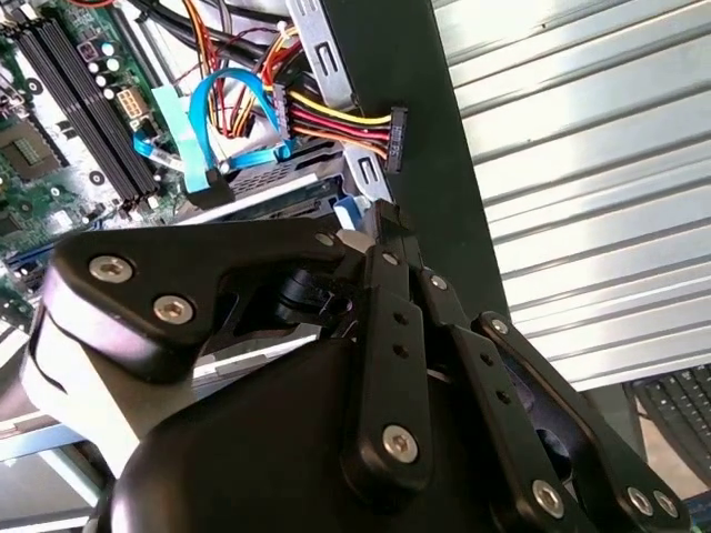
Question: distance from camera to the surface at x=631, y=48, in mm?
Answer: 312 millimetres

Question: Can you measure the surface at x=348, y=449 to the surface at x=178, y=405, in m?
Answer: 0.029 metres

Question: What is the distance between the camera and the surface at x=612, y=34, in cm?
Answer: 30.8 centimetres

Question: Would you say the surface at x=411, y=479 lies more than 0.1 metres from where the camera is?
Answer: nope

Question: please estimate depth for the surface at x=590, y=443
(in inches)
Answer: 3.7 inches

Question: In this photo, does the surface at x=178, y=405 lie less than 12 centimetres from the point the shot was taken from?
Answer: yep

